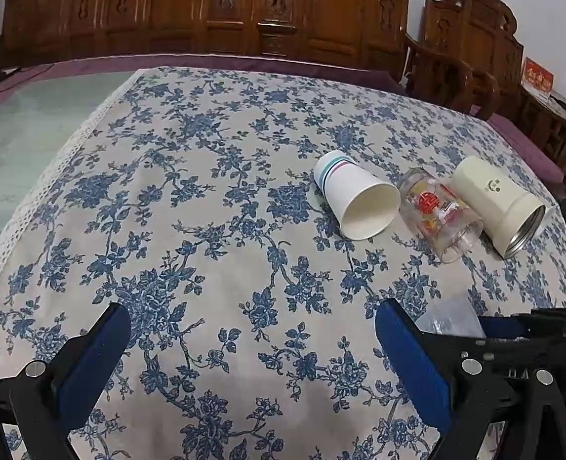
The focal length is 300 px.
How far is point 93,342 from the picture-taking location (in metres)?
0.077

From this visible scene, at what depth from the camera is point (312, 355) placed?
0.727 ft

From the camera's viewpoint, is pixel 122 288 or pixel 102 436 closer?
pixel 102 436

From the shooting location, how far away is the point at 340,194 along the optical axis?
0.950 ft

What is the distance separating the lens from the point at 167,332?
0.212 meters

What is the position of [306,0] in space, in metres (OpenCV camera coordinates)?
(0.127, -0.981, 1.035)

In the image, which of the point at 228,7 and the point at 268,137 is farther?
the point at 228,7

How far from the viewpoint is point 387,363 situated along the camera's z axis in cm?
22.2

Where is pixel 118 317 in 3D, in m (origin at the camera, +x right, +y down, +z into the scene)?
(-0.060, 0.033, 0.097)

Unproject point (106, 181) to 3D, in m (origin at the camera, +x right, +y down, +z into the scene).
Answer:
(-0.210, -0.058, 0.316)

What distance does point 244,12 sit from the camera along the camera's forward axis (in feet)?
3.433

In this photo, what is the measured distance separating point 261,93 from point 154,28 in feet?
3.098

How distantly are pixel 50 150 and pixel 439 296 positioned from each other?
54.8 cm

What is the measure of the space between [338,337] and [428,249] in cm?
16.4

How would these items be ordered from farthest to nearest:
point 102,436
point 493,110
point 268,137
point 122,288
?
point 493,110, point 268,137, point 122,288, point 102,436

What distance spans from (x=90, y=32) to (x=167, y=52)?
0.433 metres

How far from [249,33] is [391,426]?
1361 mm

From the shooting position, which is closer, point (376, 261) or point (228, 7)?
point (376, 261)

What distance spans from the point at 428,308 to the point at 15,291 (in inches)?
15.57

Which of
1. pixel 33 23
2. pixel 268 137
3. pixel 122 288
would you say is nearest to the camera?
pixel 122 288

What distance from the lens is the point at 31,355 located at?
165 mm

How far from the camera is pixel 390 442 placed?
0.575ft

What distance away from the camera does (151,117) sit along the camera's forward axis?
435 millimetres
